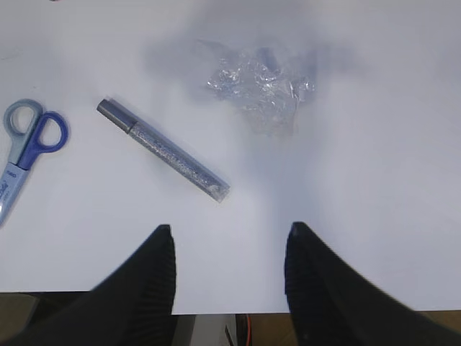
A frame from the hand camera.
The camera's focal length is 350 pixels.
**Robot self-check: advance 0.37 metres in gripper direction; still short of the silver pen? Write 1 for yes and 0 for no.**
0

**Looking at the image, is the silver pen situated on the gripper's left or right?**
left

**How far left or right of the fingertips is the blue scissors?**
left: 0.168 metres

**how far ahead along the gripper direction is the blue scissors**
0.187 metres

